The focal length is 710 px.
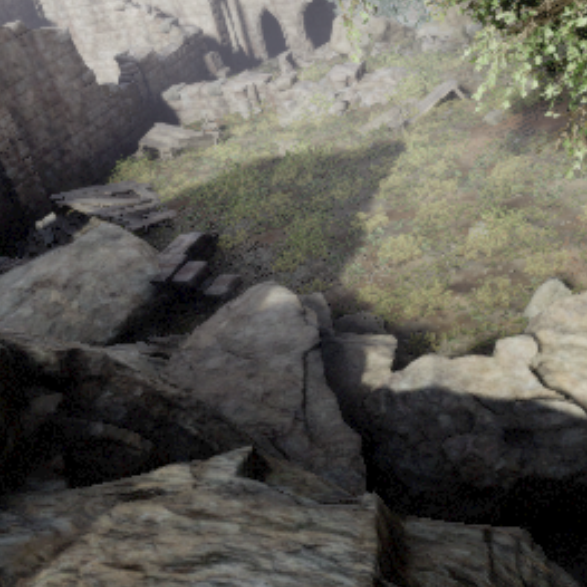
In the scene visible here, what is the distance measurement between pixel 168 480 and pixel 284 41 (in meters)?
41.2

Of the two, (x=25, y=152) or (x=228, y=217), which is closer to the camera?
(x=228, y=217)

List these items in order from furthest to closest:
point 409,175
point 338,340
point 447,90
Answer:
1. point 447,90
2. point 409,175
3. point 338,340

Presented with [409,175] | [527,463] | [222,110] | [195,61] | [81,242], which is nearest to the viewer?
[527,463]

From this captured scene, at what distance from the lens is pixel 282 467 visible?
257 inches

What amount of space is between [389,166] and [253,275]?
19.2ft

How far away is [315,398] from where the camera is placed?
35.4ft

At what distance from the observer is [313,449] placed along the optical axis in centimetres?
959

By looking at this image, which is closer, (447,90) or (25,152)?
(447,90)

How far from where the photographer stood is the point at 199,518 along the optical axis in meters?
4.83

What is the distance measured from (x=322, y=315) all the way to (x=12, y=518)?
9.10m

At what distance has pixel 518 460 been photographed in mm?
8912

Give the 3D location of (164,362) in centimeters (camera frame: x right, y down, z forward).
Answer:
(-244, 126, 1346)

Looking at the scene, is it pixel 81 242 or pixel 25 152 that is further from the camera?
pixel 25 152

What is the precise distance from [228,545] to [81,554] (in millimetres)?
1056

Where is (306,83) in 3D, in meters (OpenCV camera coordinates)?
(0.55, -8.90, 29.69)

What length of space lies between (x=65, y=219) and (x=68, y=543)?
21.1 m

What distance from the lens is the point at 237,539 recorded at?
14.4 feet

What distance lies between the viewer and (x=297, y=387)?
1103cm

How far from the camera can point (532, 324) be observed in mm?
10185

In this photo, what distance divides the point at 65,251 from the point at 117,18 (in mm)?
22553

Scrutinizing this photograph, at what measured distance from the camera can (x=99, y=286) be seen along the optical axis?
17.7 meters

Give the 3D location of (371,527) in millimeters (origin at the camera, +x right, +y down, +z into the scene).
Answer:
(476, 1424, 4456)
